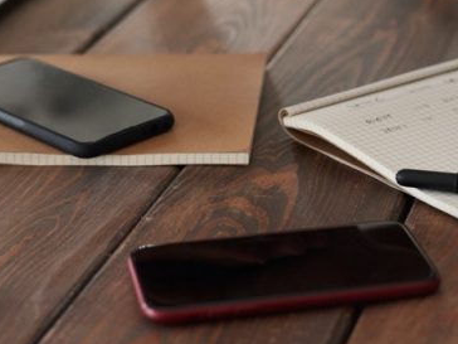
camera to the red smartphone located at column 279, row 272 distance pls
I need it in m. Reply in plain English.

The camera sees the red smartphone located at column 279, row 272 at a depth of 0.897 meters.

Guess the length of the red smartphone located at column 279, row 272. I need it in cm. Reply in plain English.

The physical length of the red smartphone located at column 279, row 272 comes to roughly 14.1 centimeters.

